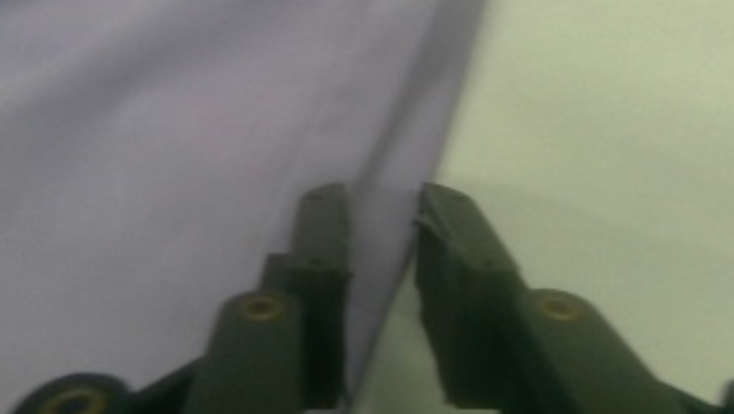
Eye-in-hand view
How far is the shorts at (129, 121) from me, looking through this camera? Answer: The depth is 10.2 centimetres.
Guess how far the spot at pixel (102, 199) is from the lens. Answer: Depth: 9.8 centimetres.
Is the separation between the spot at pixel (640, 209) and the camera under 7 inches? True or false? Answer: true
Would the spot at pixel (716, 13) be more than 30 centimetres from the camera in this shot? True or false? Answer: false
